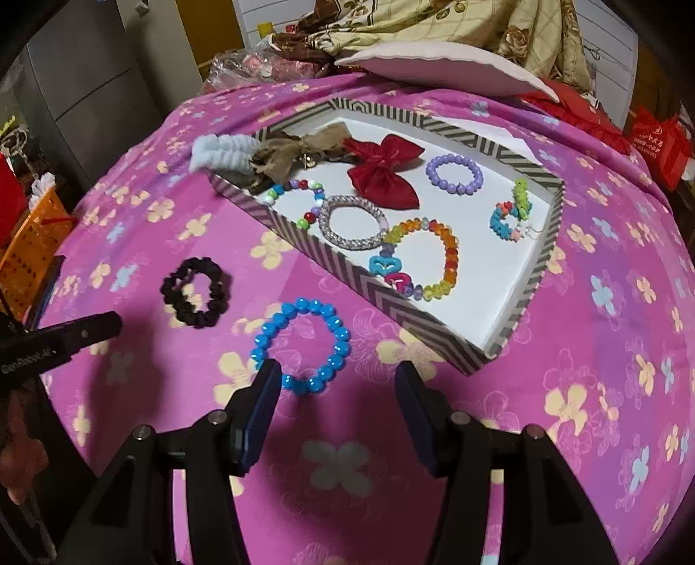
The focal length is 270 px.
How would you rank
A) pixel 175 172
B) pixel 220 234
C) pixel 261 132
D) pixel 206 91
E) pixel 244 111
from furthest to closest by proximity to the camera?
1. pixel 206 91
2. pixel 244 111
3. pixel 175 172
4. pixel 261 132
5. pixel 220 234

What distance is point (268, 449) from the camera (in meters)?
0.14

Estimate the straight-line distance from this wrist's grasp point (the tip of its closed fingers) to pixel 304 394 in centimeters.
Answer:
3.7

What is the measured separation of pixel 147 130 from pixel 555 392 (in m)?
1.73

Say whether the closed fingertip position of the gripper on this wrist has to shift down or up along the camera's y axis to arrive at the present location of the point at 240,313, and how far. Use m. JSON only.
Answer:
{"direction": "up", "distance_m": 0.025}

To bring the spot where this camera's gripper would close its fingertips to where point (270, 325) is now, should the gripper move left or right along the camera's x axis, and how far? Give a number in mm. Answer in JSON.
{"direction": "left", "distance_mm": 44}

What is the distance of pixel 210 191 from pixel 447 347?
305 millimetres

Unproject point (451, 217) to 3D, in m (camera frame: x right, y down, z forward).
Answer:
(0.100, -0.069, 0.207)

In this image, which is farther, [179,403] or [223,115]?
[223,115]

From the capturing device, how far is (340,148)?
0.859 feet

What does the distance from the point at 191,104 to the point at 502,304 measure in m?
0.93

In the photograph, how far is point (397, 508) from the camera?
0.358 ft

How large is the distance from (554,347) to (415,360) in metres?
0.11

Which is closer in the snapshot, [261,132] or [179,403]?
[179,403]

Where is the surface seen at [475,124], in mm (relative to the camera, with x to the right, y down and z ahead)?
(223, -275, 312)

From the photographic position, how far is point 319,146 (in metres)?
0.25

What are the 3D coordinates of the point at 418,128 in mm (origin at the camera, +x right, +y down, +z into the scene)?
(104, -210, 271)

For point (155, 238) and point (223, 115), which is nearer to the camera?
point (155, 238)

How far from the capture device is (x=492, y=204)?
0.21 metres

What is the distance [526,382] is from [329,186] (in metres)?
0.24

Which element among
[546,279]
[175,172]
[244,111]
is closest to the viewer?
[546,279]

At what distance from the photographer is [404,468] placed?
0.399ft

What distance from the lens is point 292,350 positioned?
6.60 inches

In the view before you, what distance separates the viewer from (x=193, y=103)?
0.58m

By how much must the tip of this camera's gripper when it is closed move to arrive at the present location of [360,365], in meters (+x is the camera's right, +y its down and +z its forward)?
(0.014, 0.004, 0.028)

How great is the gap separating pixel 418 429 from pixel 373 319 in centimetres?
9.5

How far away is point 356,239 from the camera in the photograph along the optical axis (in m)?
0.21
